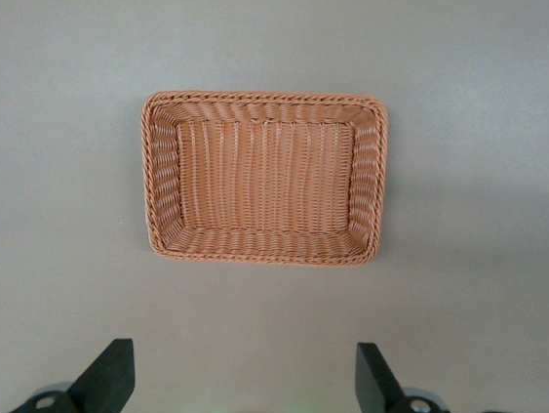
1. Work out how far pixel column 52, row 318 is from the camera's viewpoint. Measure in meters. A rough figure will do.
about 0.66 m
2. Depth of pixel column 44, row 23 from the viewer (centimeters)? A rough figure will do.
about 57 cm
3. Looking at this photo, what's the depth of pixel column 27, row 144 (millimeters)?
about 601 mm
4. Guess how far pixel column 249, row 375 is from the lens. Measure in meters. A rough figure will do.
about 0.67 m
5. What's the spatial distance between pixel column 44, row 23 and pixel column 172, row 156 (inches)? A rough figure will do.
about 11 in
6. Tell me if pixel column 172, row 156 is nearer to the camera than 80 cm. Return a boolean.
true
